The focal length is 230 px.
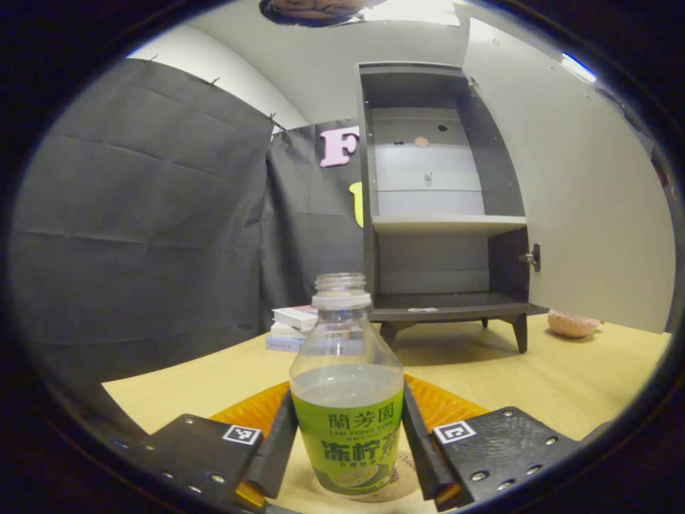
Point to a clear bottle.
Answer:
(347, 400)

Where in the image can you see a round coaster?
(403, 483)

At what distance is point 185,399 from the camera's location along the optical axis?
0.812 ft

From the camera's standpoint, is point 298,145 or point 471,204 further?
point 298,145

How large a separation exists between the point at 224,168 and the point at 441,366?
1.300 m

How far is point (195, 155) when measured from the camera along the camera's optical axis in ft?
2.712

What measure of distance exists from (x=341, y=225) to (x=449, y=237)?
23.57 inches

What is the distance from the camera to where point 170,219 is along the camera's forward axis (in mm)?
731

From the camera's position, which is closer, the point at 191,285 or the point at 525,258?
the point at 525,258

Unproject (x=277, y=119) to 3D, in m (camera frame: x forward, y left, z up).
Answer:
(1.521, 0.539, 1.301)

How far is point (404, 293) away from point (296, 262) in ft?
2.026

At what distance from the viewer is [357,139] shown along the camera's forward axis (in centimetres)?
126.7

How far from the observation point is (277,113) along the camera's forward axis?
2172mm

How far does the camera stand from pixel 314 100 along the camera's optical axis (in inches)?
97.76

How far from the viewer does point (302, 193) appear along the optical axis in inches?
48.58

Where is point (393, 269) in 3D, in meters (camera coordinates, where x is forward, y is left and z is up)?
(0.735, -0.168, -0.046)

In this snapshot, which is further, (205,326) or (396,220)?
(205,326)

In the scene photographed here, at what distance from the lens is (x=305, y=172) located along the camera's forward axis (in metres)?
1.281

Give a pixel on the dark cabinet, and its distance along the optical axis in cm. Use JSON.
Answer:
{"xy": [441, 206], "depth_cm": 71.8}

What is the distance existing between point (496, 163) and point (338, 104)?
306.1 cm
